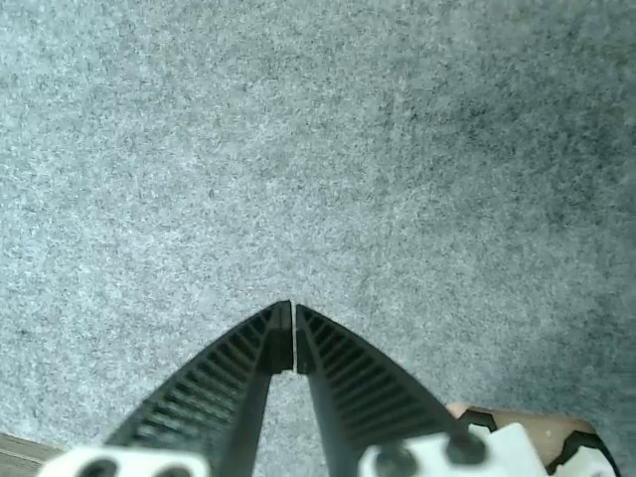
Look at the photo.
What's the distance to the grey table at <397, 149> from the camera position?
about 9.2 inches
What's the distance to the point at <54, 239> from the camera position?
about 11.1 inches
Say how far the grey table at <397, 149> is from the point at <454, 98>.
about 1.4 inches
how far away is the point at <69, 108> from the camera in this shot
about 10.5 inches
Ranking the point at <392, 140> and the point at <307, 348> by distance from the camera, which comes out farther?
the point at <392, 140>
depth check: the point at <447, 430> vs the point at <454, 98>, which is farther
the point at <454, 98>
